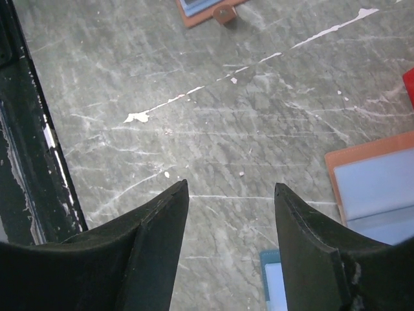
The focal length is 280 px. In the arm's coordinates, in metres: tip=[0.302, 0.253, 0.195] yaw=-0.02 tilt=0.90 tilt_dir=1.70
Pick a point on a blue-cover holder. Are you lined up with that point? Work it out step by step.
Blue-cover holder: at (272, 278)
Where the gripper would land if lowered vertically: (266, 173)
Gap right in the image ≈ 0.007 m
Gap up in the image ≈ -0.120 m
Image right, in the arm's axes = (cos(yaw), sin(yaw)) = (cos(-0.02), sin(-0.02)) = (1.000, -0.020)
Image up, in the arm's axes = (-sin(yaw), cos(yaw)) = (0.020, 1.000)
Move = gap right × image right + gap up × image up = 0.007 × (1.000, -0.020) + (-0.120) × (0.020, 1.000) = (0.005, -0.120) m
Goal = tip + move = (0.302, 0.253) + (0.005, -0.120) = (0.307, 0.133) m
Length of the move = √(0.005² + (-0.120)²) = 0.120 m
Lined up (within 0.02 m)? 0.120 ≥ 0.02, so no
